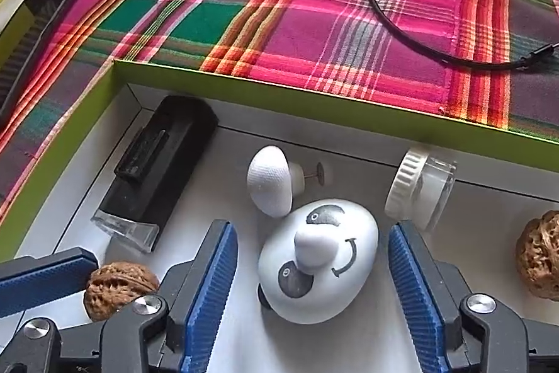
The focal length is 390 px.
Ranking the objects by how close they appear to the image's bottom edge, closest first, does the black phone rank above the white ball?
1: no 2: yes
1
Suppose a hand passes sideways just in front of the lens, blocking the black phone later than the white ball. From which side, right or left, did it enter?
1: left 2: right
2
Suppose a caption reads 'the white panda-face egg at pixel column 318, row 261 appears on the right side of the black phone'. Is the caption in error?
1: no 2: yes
1
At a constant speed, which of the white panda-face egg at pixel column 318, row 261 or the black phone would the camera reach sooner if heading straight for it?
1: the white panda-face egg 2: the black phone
1
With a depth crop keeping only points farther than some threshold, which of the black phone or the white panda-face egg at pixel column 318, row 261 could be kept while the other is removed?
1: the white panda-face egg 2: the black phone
2
